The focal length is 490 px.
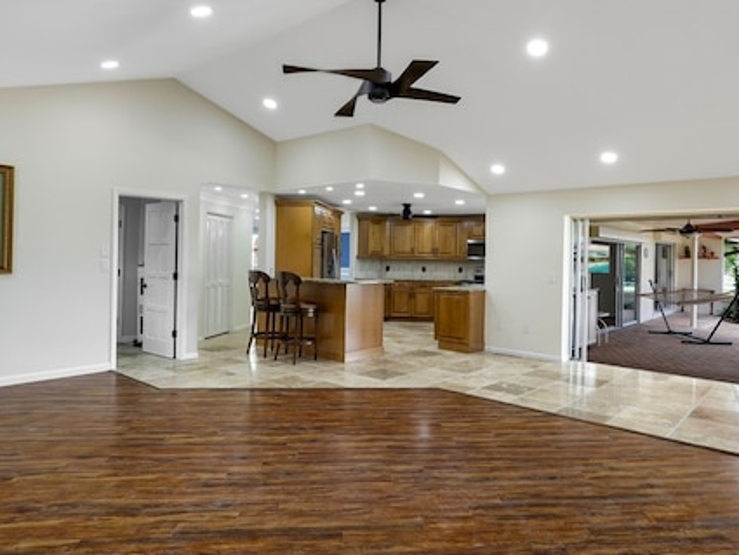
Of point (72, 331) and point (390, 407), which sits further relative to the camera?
point (72, 331)

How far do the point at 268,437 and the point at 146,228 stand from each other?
425 cm

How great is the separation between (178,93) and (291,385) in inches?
153

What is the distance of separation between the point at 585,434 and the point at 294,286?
3.97 metres

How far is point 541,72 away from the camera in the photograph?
171 inches

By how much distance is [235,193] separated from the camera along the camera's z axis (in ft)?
26.6

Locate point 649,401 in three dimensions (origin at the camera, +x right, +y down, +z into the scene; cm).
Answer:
(272, 119, 466)

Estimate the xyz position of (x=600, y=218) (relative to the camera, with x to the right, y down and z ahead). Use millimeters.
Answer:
(3054, -784, 6283)

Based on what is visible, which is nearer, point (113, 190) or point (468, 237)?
point (113, 190)

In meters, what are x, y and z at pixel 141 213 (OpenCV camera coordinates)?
(-3.39, -0.98, 7.60)

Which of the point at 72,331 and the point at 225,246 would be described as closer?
the point at 72,331

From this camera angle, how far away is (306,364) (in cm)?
631

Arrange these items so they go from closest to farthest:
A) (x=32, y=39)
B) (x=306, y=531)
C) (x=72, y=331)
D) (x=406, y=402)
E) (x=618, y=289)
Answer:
(x=306, y=531) < (x=32, y=39) < (x=406, y=402) < (x=72, y=331) < (x=618, y=289)

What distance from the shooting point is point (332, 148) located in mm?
6666

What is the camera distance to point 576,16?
11.9 ft

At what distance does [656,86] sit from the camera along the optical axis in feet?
13.5

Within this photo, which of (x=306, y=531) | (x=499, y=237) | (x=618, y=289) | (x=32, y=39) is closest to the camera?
(x=306, y=531)

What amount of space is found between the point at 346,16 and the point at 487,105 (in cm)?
174

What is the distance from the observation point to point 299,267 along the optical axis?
26.3 feet

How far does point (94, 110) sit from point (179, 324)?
2.66 m

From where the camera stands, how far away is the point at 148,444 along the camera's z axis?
11.9ft

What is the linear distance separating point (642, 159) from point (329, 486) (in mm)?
4724

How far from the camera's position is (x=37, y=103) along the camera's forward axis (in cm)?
515
